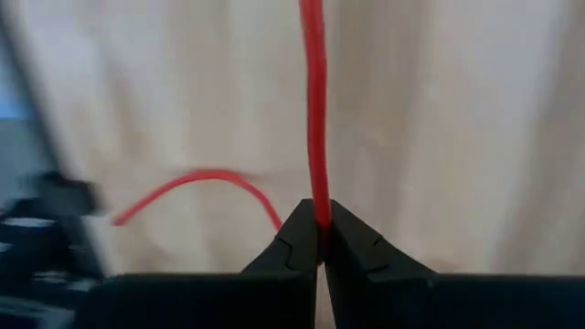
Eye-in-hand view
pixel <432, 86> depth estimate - 14.3 centimetres.
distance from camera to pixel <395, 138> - 15.8 centimetres.
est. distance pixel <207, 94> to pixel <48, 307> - 26.6 centimetres.
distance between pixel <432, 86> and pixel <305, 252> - 11.7 centimetres.
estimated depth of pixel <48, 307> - 26.9 centimetres.
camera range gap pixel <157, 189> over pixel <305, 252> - 14.2 centimetres.
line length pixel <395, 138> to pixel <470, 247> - 8.4 centimetres.
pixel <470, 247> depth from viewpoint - 17.6 centimetres.
